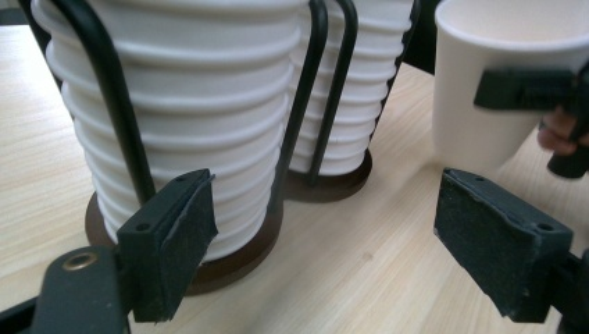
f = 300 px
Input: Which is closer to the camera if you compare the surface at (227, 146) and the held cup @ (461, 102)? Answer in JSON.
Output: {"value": "surface at (227, 146)"}
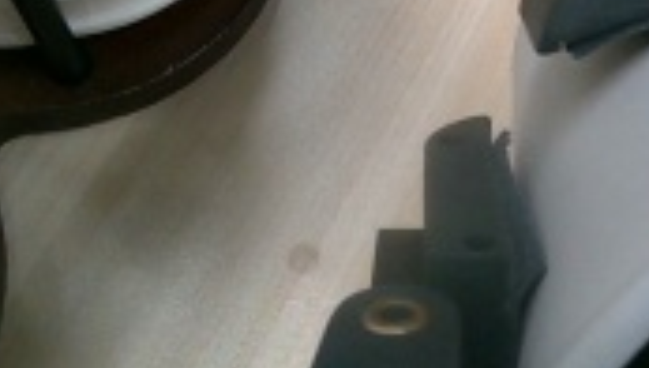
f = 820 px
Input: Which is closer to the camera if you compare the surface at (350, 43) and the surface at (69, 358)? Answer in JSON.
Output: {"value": "surface at (69, 358)"}
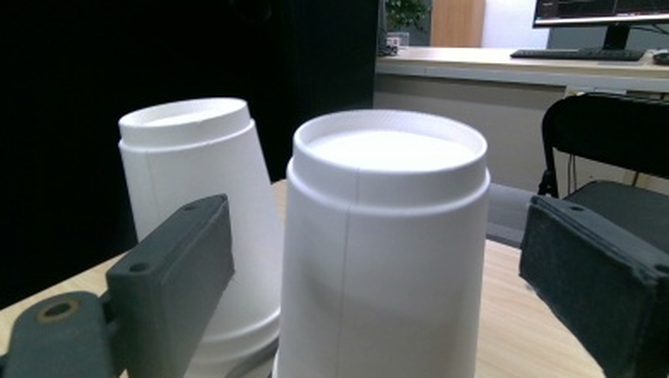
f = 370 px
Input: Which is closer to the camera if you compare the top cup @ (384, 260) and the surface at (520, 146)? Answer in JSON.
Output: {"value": "top cup @ (384, 260)"}
